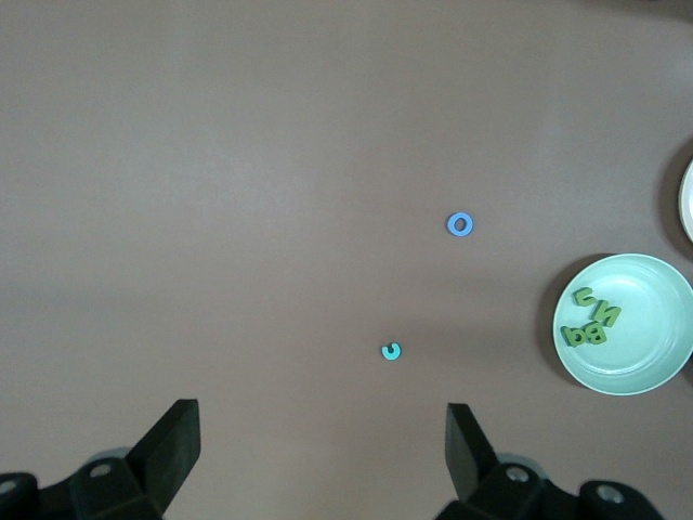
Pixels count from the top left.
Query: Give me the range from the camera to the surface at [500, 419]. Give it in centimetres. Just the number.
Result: 61
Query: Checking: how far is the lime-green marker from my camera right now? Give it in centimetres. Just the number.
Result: no lime-green marker in view
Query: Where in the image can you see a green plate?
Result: [639, 364]
